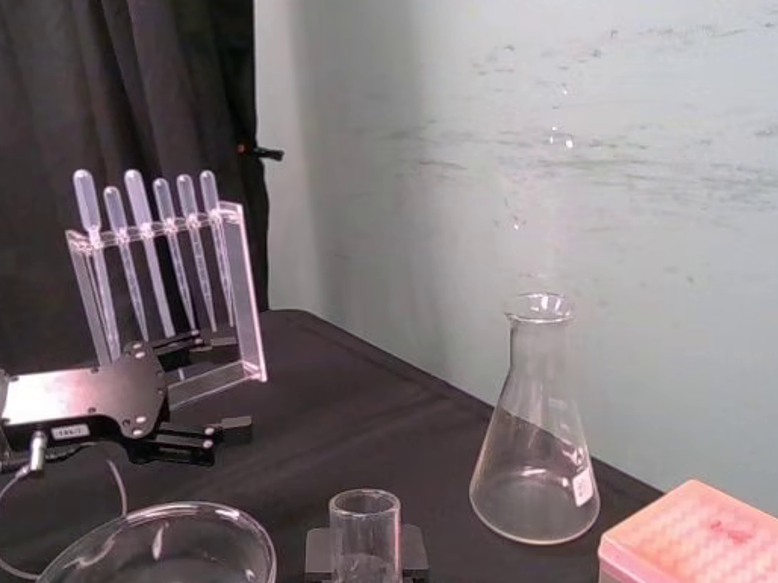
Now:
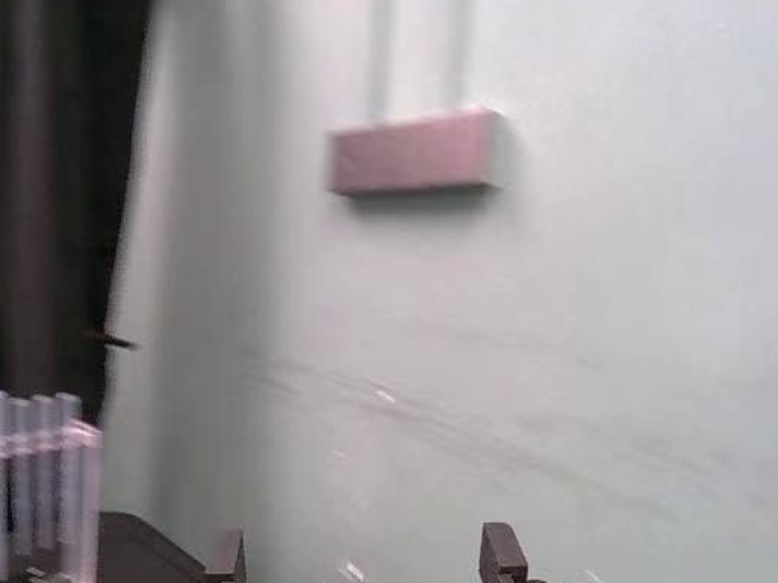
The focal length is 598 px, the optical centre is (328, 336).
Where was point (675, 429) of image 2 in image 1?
out of view
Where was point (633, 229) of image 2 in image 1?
out of view
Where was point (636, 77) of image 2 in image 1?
out of view
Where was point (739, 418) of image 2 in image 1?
out of view
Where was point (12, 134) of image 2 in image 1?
out of view
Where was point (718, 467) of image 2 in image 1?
out of view
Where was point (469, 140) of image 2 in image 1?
out of view
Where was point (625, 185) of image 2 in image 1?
out of view
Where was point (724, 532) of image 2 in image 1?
out of view
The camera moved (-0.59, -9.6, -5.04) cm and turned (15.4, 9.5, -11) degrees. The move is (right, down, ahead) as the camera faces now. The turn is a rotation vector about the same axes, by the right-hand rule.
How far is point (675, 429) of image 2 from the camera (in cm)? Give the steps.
Same point in image 1: out of view, so can't triangulate
Estimated depth ≈ 60.8 cm
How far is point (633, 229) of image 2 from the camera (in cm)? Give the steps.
Same point in image 1: out of view, so can't triangulate
Estimated depth ≈ 65.0 cm
